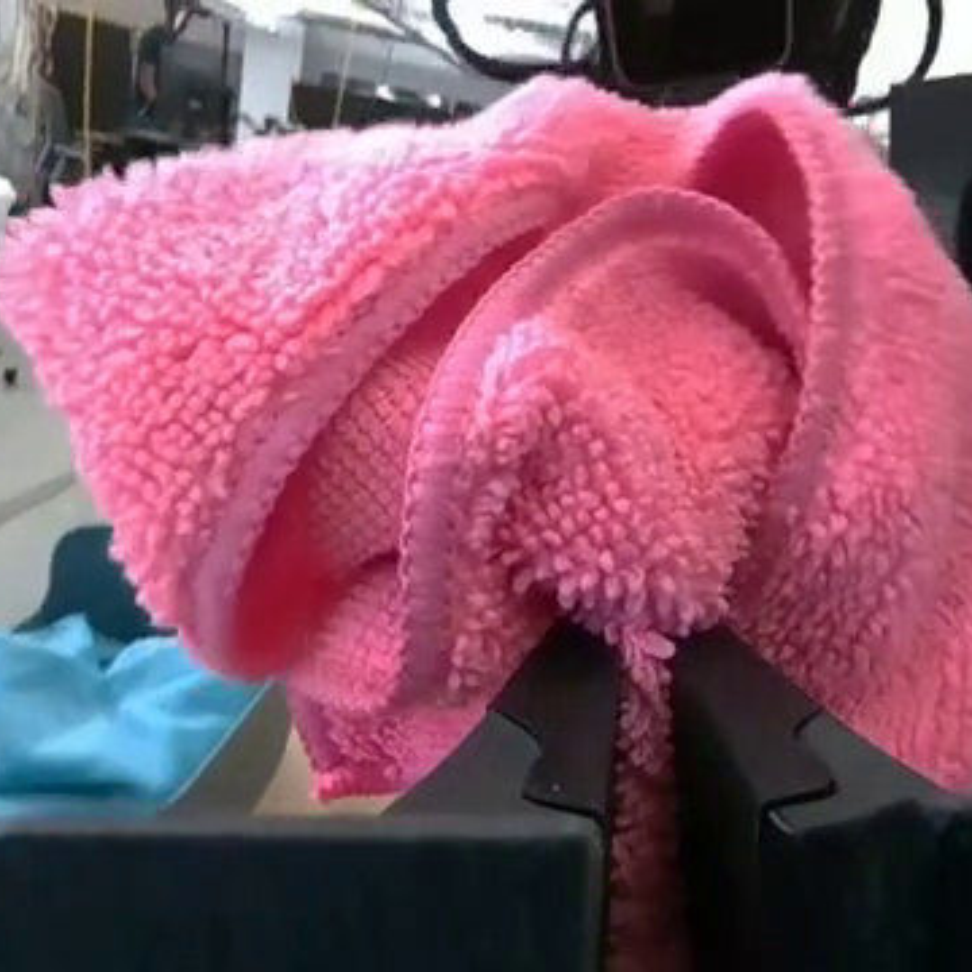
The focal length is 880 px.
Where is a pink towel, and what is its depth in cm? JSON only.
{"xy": [625, 608], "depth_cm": 9.0}
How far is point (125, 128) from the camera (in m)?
5.269
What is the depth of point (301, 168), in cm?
10.9
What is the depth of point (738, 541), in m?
0.097
